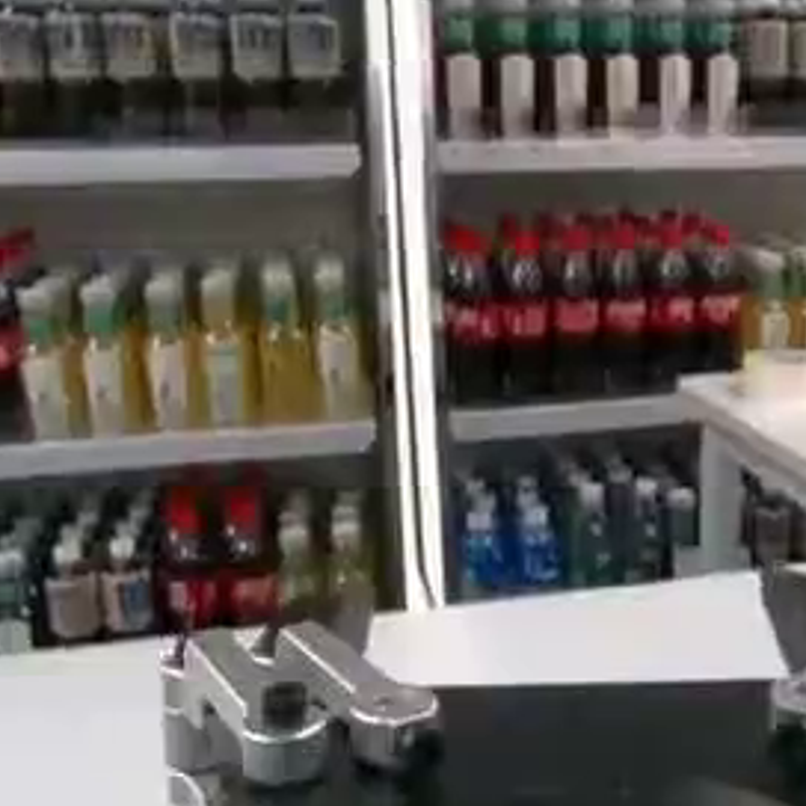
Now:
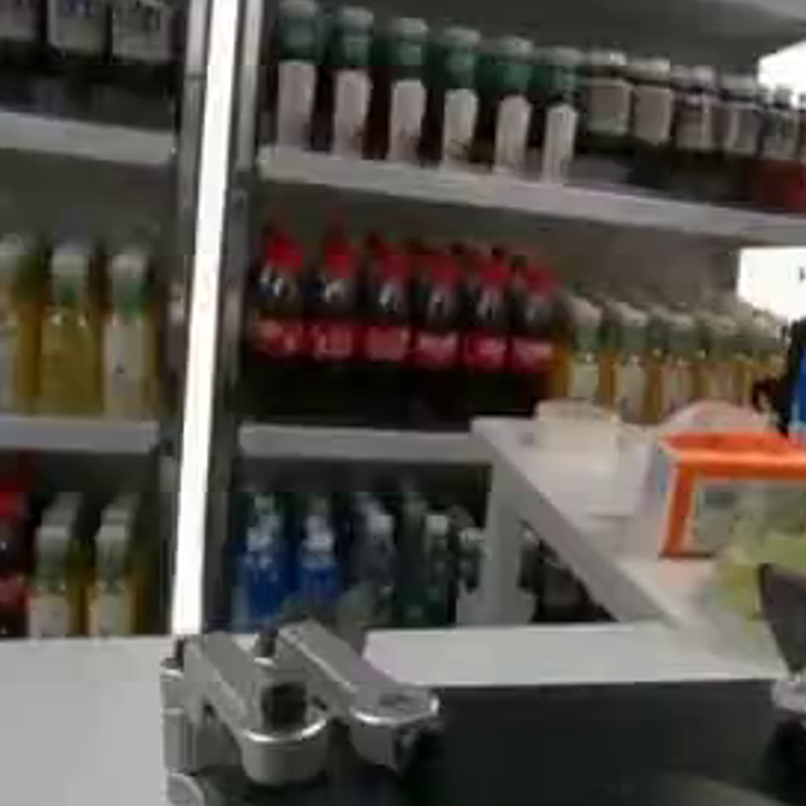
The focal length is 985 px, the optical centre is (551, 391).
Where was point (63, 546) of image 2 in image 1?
[304, 545]
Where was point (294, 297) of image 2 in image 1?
[484, 285]
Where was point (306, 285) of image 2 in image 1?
[493, 272]
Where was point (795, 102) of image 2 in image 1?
out of view
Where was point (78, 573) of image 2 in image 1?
[318, 569]
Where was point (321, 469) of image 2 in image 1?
[532, 446]
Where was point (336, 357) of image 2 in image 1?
[531, 337]
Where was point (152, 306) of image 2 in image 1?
[357, 311]
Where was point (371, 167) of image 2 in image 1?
[544, 146]
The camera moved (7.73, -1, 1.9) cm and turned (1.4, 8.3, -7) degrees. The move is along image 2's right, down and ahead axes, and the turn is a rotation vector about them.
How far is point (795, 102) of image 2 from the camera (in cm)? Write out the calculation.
Match in image 1: out of view, so can't triangulate
Estimated depth ≈ 150.1 cm
